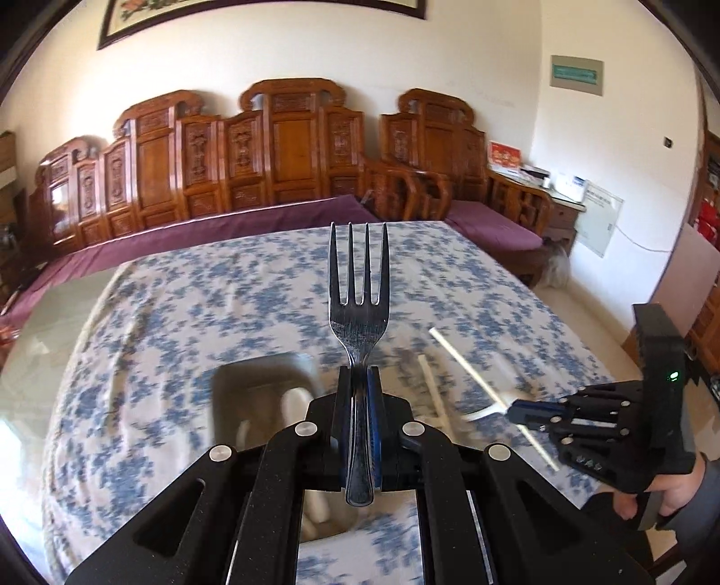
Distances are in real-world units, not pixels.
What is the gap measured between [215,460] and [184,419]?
0.976 ft

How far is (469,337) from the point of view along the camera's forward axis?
431 mm

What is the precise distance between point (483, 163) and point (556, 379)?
61.35 inches

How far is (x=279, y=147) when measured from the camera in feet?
3.683

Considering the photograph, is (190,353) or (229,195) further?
(229,195)

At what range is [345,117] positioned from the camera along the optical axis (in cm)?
114.7

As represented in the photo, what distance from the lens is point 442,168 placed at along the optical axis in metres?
1.400

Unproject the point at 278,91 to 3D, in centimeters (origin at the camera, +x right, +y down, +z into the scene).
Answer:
(-38.6, -101.9, 98.0)

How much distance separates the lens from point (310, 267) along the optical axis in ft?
1.869

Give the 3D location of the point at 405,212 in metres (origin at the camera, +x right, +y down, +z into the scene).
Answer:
(0.160, -0.324, 0.912)

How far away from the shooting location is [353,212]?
1.141 metres

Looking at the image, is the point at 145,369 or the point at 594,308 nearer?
the point at 145,369

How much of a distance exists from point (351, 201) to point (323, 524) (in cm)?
126.1

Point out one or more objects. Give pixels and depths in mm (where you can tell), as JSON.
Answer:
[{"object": "grey metal utensil tray", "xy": [257, 374], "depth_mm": 315}, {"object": "chopstick", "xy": [468, 369]}, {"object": "steel fork", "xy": [359, 321], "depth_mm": 132}]

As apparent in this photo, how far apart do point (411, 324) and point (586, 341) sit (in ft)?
4.589

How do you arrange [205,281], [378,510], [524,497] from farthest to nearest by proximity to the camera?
[205,281] → [378,510] → [524,497]

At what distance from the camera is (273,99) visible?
100.1cm

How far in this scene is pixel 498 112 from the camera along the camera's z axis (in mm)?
1336
